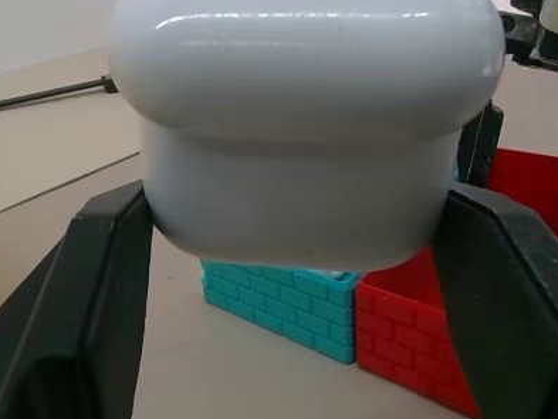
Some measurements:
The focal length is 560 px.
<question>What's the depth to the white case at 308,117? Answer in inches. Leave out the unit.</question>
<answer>2.9</answer>
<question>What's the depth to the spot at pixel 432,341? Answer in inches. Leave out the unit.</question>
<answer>7.1</answer>
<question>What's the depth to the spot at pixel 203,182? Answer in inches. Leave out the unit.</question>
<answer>3.4</answer>
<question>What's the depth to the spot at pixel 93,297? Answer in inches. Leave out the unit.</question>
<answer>2.6</answer>
